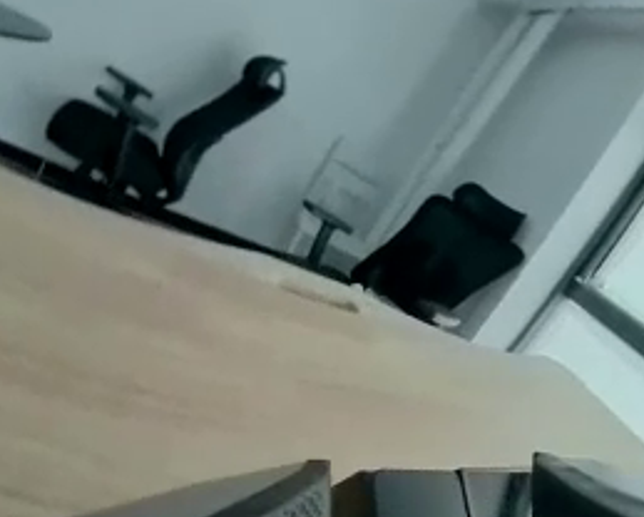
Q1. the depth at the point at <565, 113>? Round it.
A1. 5 feet

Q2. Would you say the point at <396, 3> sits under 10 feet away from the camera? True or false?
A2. true

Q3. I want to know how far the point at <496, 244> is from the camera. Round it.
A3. 5 feet

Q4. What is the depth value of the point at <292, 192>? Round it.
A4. 7 feet

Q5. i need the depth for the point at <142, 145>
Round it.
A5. 5 feet

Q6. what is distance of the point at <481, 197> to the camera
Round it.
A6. 5 feet

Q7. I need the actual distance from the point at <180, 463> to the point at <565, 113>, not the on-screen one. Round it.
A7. 6 feet

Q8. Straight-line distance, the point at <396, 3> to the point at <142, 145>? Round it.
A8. 5 feet

